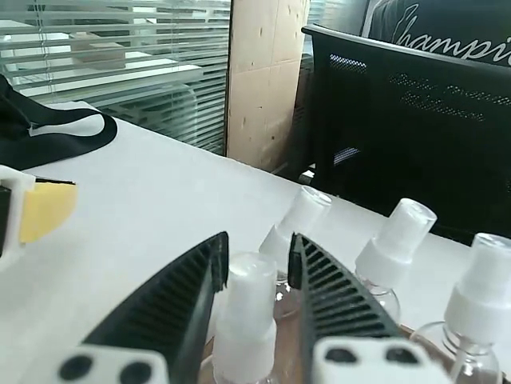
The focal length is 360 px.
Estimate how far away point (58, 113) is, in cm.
52.3
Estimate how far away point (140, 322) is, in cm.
8.9
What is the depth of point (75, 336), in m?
0.268
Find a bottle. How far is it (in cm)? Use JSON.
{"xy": [384, 263], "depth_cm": 17.8}
